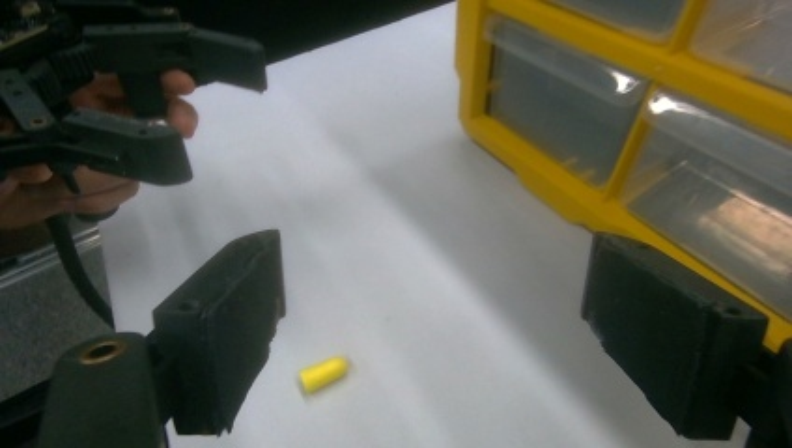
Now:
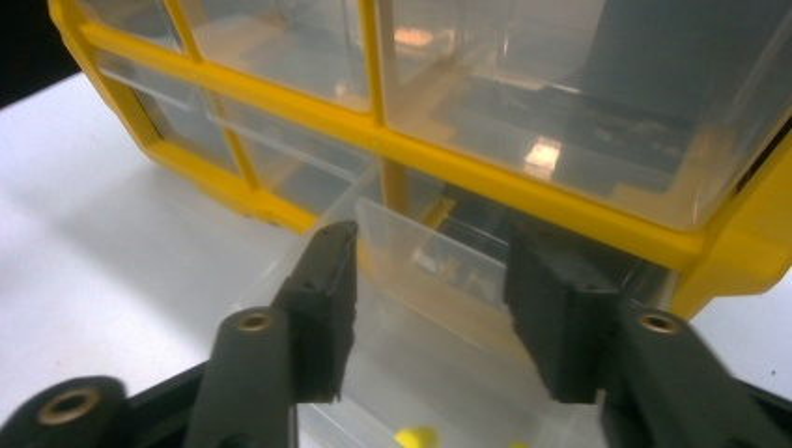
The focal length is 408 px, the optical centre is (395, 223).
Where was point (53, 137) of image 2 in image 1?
[359, 84]
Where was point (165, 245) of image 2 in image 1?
[482, 227]
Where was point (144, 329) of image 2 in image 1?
[471, 314]
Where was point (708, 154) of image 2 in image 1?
out of view
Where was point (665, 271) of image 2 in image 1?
out of view
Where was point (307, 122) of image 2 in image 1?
out of view
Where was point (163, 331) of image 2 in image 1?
[491, 324]
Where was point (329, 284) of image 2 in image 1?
on the gripper
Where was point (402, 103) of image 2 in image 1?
out of view
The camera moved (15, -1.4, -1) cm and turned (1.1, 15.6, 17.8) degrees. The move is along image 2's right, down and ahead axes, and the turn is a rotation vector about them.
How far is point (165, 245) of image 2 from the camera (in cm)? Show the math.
Match in image 1: (482, 227)
Lens distortion: small
Without the rotation = (482, 227) rotated by (-1.1, -15.6, -17.8) degrees = (370, 225)
Shift in x = 370 - 165 = 205 px
Pixels from centre = 370 - 395 = -25 px
Depth = (focal length × move right - pixels from centre × move ahead) / shift = (408 × 15 - (-25) × (-1)) / 205 = (6120 - 25) / 205 = 6095 / 205 = 29.7 cm
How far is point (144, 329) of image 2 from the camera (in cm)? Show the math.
Match in image 1: (471, 314)
Lens distortion: small
Without the rotation = (471, 314) rotated by (-1.1, -15.6, -17.8) degrees = (386, 310)
Shift in x = 386 - 144 = 242 px
Pixels from centre = 386 - 395 = -9 px
Depth = (focal length × move right - pixels from centre × move ahead) / shift = (408 × 15 - (-9) × (-1)) / 242 = (6120 - 9) / 242 = 6111 / 242 = 25.3 cm
